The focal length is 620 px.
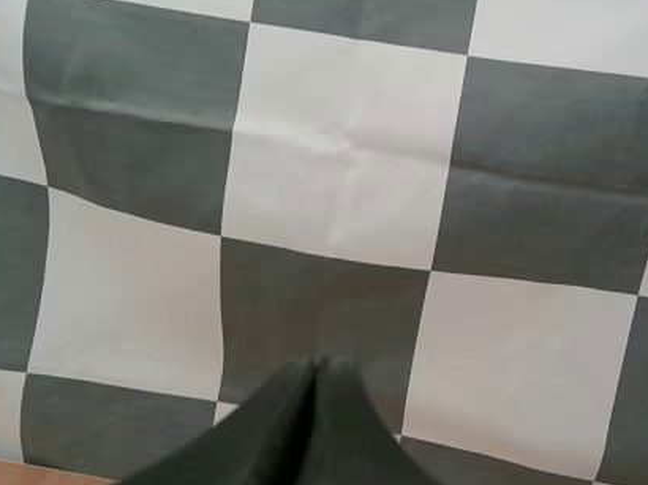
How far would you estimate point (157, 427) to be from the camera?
528mm

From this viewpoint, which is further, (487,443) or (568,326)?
(487,443)

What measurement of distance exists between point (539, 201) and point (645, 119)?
0.090 m

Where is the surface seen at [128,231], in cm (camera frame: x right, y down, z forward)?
(-14.8, -0.9, 48.6)

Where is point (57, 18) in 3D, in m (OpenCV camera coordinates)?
(-0.188, -0.160, 0.448)

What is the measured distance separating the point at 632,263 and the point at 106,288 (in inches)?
15.91

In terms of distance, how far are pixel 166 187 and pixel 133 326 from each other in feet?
0.412

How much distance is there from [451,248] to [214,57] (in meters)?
0.216

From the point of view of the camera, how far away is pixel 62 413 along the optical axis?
53.4 centimetres

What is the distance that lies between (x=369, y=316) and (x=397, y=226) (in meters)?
0.076

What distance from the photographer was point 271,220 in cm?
45.2

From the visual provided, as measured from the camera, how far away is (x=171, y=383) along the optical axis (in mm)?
524

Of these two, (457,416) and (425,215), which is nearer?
(425,215)

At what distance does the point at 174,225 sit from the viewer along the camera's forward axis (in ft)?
1.546

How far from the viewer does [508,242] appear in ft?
1.408

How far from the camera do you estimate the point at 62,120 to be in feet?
1.543

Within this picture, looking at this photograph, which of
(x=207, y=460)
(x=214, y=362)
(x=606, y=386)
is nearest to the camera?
(x=207, y=460)

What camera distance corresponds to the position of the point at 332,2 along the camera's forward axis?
42.0cm

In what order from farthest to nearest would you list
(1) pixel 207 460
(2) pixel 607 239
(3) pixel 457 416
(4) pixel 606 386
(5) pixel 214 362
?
(5) pixel 214 362 > (3) pixel 457 416 > (4) pixel 606 386 > (2) pixel 607 239 > (1) pixel 207 460

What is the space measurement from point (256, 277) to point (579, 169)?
0.247 metres

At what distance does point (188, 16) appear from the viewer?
0.435 metres

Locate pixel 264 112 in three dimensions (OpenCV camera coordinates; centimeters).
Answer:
(-4.1, -9.2, 43.7)

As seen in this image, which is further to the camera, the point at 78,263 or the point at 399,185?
the point at 78,263
